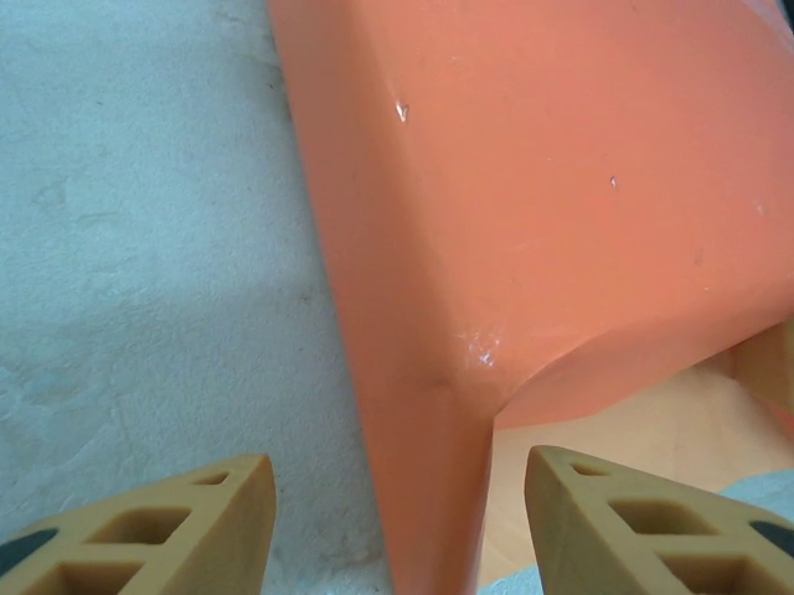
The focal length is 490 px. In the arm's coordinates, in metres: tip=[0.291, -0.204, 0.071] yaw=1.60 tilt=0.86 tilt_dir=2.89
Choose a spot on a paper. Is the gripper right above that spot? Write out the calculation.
Paper: at (434, 496)
Going straight down, the gripper lands at: (338, 472)
Gap right in the image ~ 0.013 m
Gap up in the image ~ -0.005 m
Image right, in the arm's axes = (cos(yaw), sin(yaw)) = (cos(1.60), sin(1.60)) = (-0.029, 1.000)
Image up, in the arm's axes = (-sin(yaw), cos(yaw)) = (-1.000, -0.029)
Move = gap right * image right + gap up * image up = 0.013 * (-0.029, 1.000) + (-0.005) * (-1.000, -0.029) = (0.005, 0.013) m
New position = tip + move = (0.291, -0.204) + (0.005, 0.013) = (0.296, -0.191) m
Length of the move = sqrt(0.005**2 + 0.013**2) = 0.014 m
Lined up (within 0.02 m)? 0.014 < 0.02, so yes
